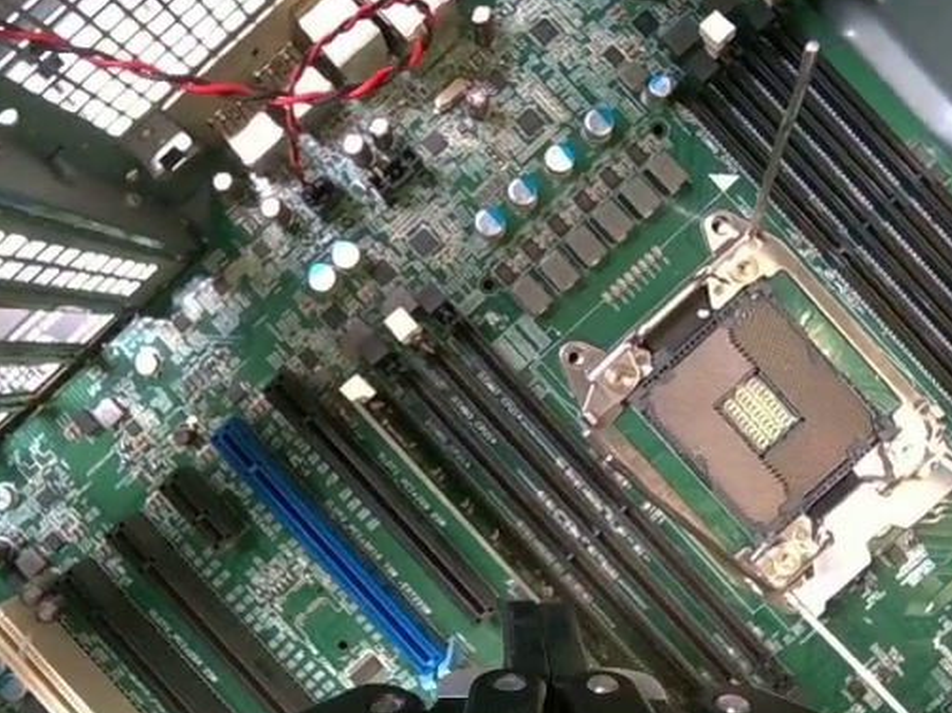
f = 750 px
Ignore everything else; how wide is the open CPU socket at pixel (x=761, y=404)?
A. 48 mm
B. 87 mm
B
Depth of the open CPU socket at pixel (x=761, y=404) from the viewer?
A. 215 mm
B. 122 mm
A
